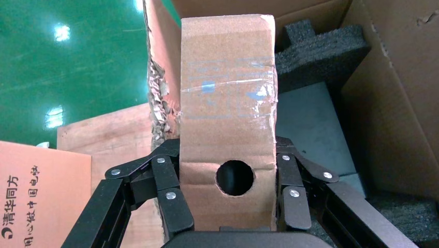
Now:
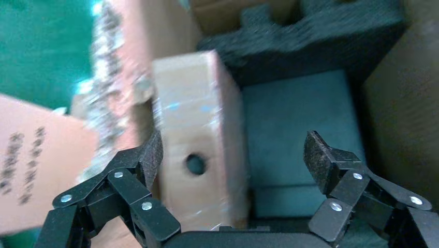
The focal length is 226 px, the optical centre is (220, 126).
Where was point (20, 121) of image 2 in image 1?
[14, 163]
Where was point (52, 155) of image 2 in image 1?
[48, 193]
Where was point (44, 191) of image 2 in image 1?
[44, 233]
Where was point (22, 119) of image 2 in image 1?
[16, 160]
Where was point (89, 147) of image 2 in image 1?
[83, 179]
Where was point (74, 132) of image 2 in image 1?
[67, 166]
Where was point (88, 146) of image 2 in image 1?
[82, 178]
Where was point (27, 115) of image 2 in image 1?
[20, 156]
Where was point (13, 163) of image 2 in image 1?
[11, 207]
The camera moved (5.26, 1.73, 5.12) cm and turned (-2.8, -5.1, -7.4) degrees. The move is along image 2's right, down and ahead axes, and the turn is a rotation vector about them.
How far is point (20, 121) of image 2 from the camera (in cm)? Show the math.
In image 1: (14, 163)
Lens distortion: small
Corrected for the turn = (14, 163) rotated by (2.8, 5.1, 7.4) degrees = (47, 126)
Disparity in x = 47 - 20 = 27 px
Pixels from centre = 47 - 220 = -173 px
Depth = (focal length · move right - pixels from centre · move ahead) / disparity = (226 · 5.26 - (-173) · 5.12) / 27 = (1188.76 - (-885.76)) / 27 = 2074.52 / 27 = 76.8 cm
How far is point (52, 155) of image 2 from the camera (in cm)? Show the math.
In image 1: (48, 193)
Lens distortion: small
Corrected for the turn = (48, 193) rotated by (2.8, 5.1, 7.4) degrees = (74, 158)
Disparity in x = 74 - 52 = 22 px
Pixels from centre = 74 - 220 = -146 px
Depth = (focal length · move right - pixels from centre · move ahead) / disparity = (226 · 5.26 - (-146) · 5.12) / 22 = (1188.76 - (-747.52)) / 22 = 1936.28 / 22 = 88.0 cm
